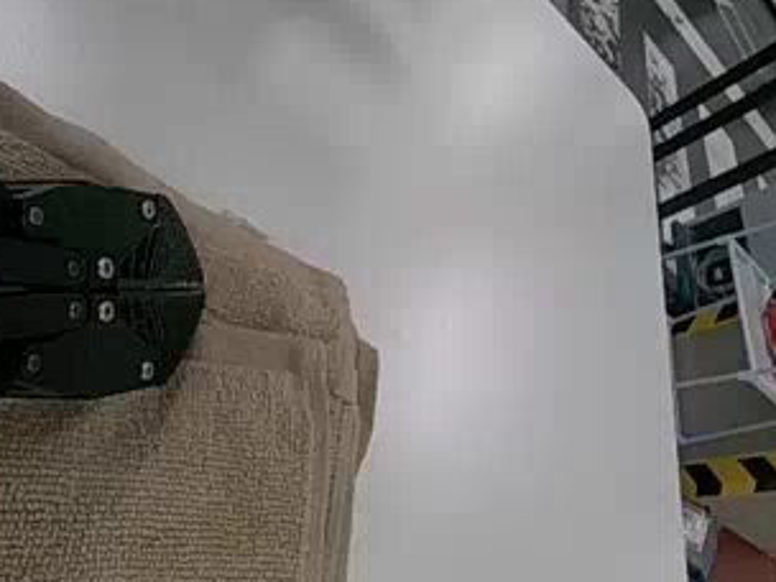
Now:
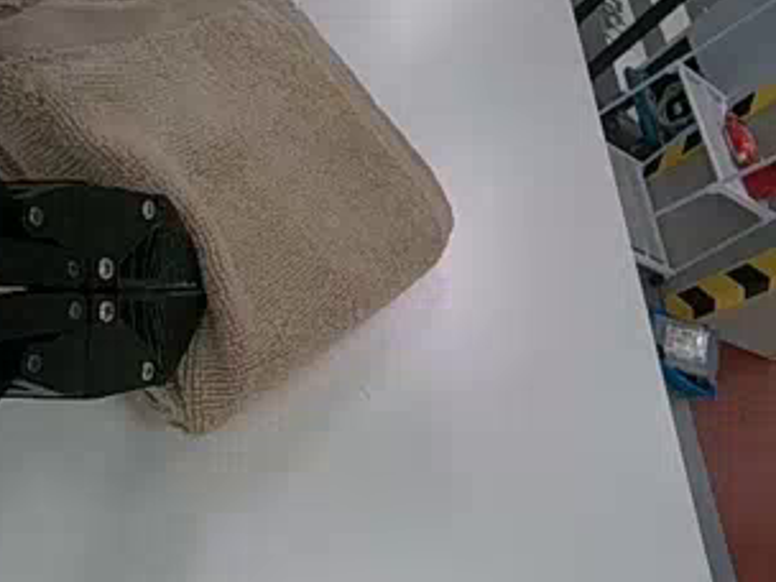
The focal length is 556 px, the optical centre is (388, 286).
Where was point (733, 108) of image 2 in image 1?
[775, 293]
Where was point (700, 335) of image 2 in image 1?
[701, 519]
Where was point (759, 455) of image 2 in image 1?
out of view
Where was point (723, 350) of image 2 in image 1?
[721, 537]
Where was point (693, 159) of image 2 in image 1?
[724, 332]
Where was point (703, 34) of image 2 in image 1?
[756, 214]
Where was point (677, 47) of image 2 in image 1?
[728, 217]
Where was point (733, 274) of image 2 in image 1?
[747, 463]
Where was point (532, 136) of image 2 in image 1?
[601, 401]
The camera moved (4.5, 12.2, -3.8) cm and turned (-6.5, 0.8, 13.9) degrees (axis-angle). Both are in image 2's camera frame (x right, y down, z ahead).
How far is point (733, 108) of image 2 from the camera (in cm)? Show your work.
In image 1: (775, 293)
Lens distortion: small
Corrected for the turn = (775, 293) rotated by (6.5, -0.8, -13.9) degrees = (752, 138)
Parallax in y = 138 - 108 = 30 px
Pixels from centre = 138 - 286 = -148 px
Depth = (focal length * move down - pixels from centre * move ahead) / parallax = (556 * 12.2 - (-148) * (-3.8)) / 30 = (6783.2 - 562.4) / 30 = 6220.8 / 30 = 207.4 cm
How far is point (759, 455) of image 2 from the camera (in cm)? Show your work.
In image 1: out of view, so can't triangulate
Estimated depth: about 217.0 cm
